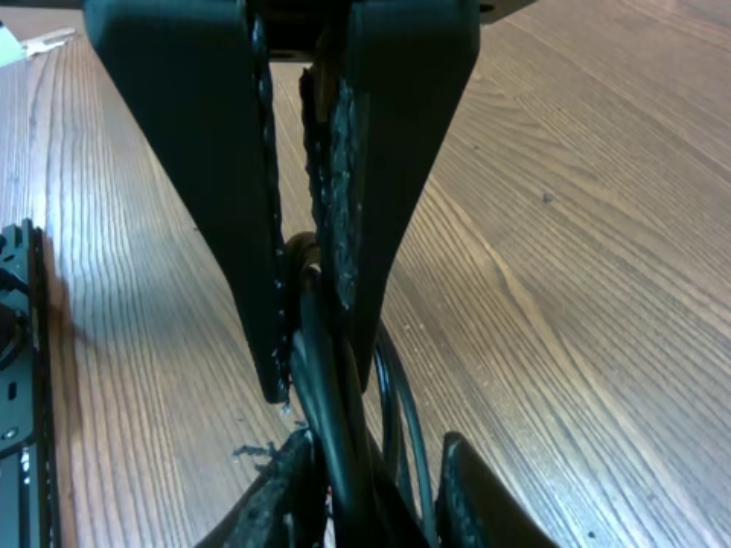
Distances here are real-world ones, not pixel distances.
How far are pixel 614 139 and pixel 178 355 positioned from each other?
42.7cm

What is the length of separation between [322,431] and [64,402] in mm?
395

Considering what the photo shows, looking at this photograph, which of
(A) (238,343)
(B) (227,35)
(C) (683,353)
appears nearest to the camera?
(B) (227,35)

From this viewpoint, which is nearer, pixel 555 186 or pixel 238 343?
pixel 238 343

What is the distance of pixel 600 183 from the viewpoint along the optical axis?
1.376 ft

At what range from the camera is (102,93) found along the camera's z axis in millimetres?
652

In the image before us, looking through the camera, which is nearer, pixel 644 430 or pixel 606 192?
pixel 644 430

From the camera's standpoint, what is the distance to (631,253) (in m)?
0.375

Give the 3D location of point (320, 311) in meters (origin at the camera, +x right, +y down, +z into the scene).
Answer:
(-0.008, 0.007, 0.095)

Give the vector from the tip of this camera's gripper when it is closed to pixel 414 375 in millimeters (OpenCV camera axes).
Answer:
(31, 39, 260)

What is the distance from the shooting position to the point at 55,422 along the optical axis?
1.280 feet

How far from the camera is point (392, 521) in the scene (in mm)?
82

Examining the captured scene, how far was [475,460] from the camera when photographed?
0.252 ft

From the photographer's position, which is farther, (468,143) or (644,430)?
(468,143)

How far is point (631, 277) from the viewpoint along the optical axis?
364mm

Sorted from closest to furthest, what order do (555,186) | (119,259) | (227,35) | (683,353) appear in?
(227,35), (683,353), (555,186), (119,259)

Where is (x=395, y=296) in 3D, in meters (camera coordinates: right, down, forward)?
(0.024, 0.018, 0.396)

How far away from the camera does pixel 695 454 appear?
29.0 cm

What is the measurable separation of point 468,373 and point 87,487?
0.280 meters

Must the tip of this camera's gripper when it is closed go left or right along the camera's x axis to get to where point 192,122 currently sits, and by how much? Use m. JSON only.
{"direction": "left", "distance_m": 0.028}

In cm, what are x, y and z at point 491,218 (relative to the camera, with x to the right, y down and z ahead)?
(10.9, -4.8, 42.1)

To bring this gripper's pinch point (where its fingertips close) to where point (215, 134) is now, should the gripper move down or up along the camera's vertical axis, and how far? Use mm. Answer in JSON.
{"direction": "up", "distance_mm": 54}

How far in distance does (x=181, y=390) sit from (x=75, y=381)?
96 millimetres

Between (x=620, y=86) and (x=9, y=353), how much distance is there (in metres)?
0.598

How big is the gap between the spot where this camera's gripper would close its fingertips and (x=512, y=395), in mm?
261

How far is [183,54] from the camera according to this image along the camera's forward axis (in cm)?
6.3

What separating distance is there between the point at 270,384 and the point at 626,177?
0.415 metres
